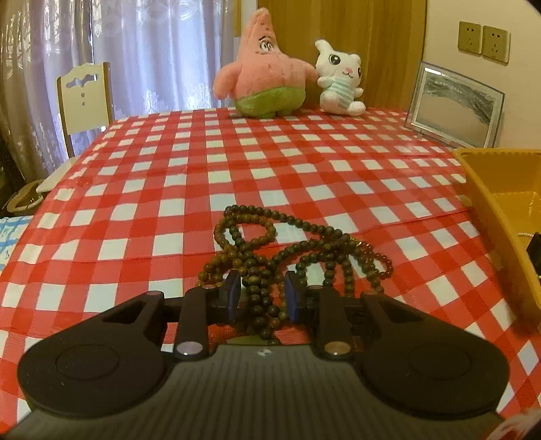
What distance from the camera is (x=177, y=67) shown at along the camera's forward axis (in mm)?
1174

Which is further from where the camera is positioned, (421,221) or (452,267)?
(421,221)

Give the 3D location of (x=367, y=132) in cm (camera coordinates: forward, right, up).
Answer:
(46.5, 20.8, 16.6)

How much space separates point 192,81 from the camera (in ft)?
4.08

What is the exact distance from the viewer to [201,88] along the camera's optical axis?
1.28 meters

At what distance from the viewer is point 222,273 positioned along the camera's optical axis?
0.616ft

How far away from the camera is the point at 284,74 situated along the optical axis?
434mm

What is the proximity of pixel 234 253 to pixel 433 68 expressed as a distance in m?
0.58

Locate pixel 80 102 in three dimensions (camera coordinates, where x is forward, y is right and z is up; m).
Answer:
(1.035, -1.035, 0.632)

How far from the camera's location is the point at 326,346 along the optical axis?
2.38 inches

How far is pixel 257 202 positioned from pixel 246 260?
0.09m

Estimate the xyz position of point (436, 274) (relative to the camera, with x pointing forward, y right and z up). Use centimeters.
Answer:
(18.4, 15.4, -5.3)

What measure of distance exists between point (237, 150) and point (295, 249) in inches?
8.62

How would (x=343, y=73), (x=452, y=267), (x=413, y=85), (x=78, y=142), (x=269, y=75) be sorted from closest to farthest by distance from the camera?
1. (x=452, y=267)
2. (x=269, y=75)
3. (x=343, y=73)
4. (x=413, y=85)
5. (x=78, y=142)

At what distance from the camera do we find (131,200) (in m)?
0.26

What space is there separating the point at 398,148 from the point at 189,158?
364 mm

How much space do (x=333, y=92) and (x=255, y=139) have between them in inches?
9.04

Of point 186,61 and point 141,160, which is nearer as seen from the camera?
point 141,160

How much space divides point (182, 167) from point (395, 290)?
29.0cm

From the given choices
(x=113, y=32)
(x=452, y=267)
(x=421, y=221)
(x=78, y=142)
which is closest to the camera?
(x=452, y=267)

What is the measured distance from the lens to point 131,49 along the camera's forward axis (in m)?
1.02

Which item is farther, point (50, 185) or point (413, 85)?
point (50, 185)

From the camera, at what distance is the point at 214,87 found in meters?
0.45
